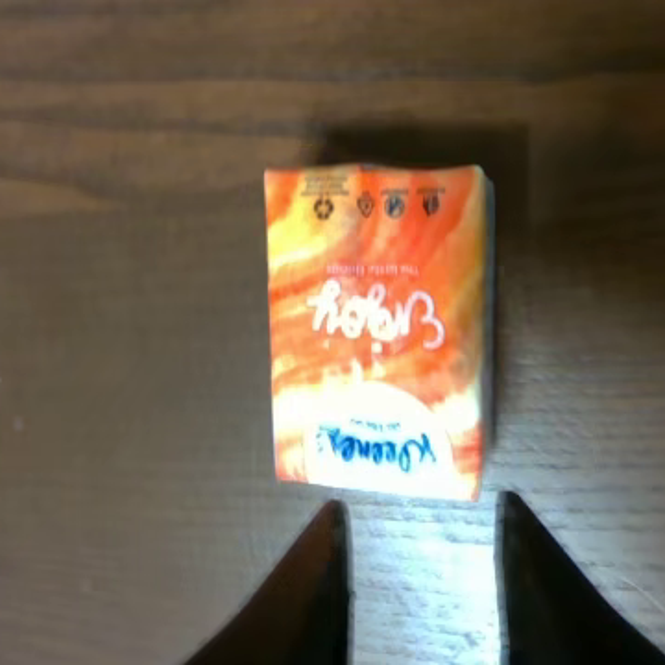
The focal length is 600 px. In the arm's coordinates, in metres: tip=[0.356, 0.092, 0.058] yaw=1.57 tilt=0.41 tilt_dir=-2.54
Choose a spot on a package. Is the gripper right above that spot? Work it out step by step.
Package: at (381, 231)
Going straight down, the gripper lands at: (450, 474)
Offset right in the picture: about -0.016 m
Offset up in the picture: about 0.053 m
Picture right, in the arm's axes = (cos(yaw), sin(yaw)) = (cos(1.57), sin(1.57)) = (0.001, 1.000)
Picture up, in the arm's axes = (-sin(yaw), cos(yaw)) = (-1.000, 0.001)
Move = offset right * picture right + offset up * picture up = -0.016 * (0.001, 1.000) + 0.053 * (-1.000, 0.001) = (-0.053, -0.016) m
Goal = tip + move = (0.356, 0.092) + (-0.053, -0.016) = (0.303, 0.076) m
Length of the move = sqrt((-0.053)^2 + (-0.016)^2) = 0.055 m
Lined up (within 0.02 m)? 0.055 >= 0.02, so no
